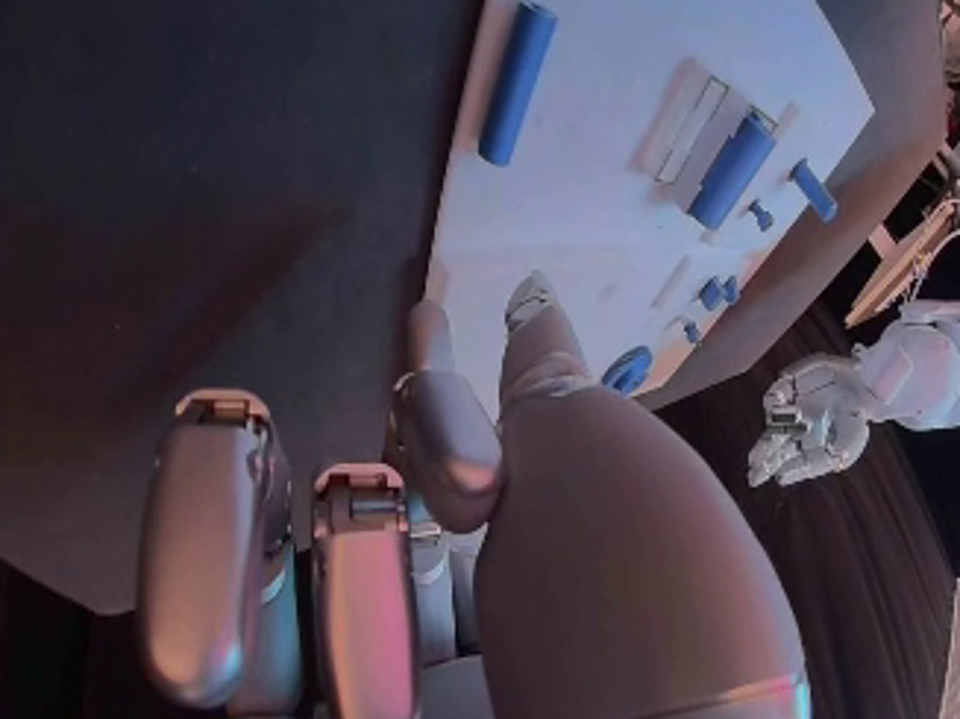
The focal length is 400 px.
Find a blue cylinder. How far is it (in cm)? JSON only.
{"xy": [532, 27], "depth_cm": 10.3}
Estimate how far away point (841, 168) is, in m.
0.307
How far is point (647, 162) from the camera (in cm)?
19.1
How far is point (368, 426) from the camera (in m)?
0.257
